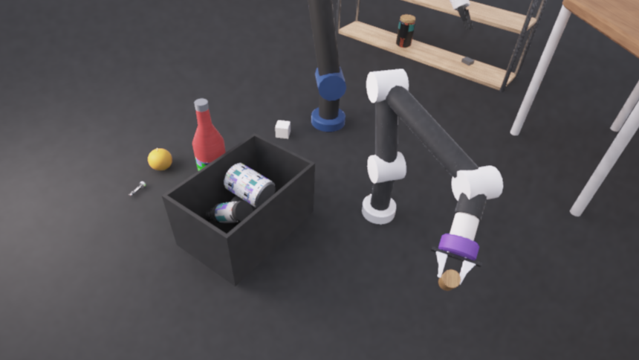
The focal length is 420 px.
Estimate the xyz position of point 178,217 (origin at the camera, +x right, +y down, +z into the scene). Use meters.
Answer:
(-0.314, 0.084, 0.936)

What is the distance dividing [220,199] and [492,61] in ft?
4.603

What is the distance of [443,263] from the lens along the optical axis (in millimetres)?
819

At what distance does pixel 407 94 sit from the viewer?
3.009 ft

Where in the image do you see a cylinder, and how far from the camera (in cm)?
[449,280], 77.2 cm

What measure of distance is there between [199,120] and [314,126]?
1.680ft

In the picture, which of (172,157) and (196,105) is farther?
(172,157)

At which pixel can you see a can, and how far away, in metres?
(249,184), 1.001 metres

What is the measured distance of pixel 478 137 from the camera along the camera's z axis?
1.421 metres

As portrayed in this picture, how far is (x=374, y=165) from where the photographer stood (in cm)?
101.2

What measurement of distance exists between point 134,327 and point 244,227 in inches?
12.10

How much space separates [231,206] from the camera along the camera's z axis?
0.962m

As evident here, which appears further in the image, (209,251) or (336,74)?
(336,74)

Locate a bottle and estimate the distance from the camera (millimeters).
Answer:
(229, 212), 959 millimeters

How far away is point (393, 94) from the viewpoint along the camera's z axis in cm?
92.1

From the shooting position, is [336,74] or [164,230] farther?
[336,74]

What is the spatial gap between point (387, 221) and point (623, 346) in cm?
57.0

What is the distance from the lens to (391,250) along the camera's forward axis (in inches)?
41.32

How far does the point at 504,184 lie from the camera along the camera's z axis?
49.10 inches

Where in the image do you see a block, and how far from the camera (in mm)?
[282, 129], 1358 mm

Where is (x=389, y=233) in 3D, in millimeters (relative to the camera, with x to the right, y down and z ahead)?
(183, 139, 1091)
